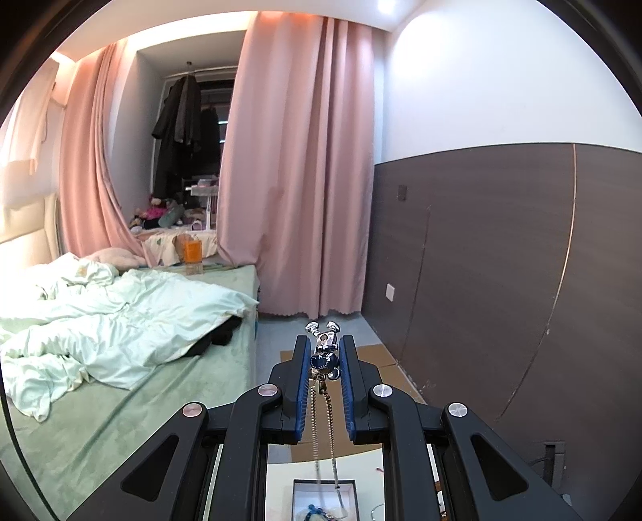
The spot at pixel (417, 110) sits 1.10 m from the camera.
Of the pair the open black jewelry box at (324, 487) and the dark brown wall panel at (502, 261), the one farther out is the dark brown wall panel.
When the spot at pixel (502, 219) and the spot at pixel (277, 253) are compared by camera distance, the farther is the spot at pixel (277, 253).
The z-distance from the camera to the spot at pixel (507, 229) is 0.66 m.
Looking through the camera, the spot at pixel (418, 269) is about 1.22 m away.
